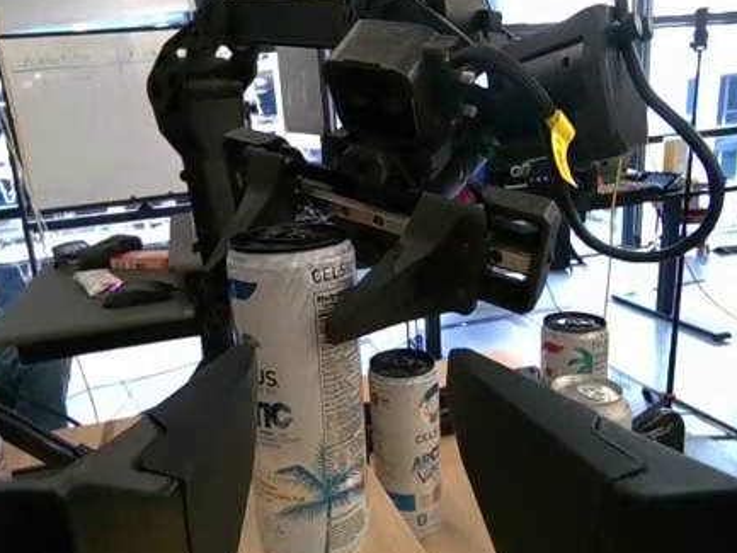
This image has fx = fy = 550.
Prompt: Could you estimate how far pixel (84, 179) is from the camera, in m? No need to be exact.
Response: 2.98 m

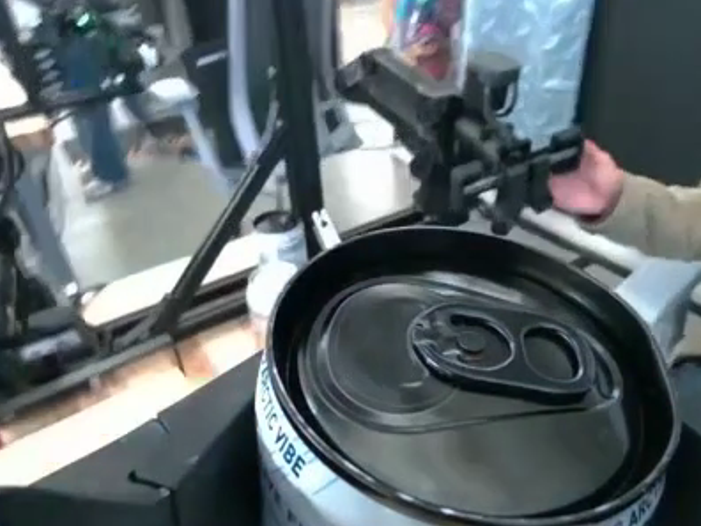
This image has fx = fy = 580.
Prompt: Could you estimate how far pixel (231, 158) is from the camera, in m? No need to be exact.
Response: 2.05 m

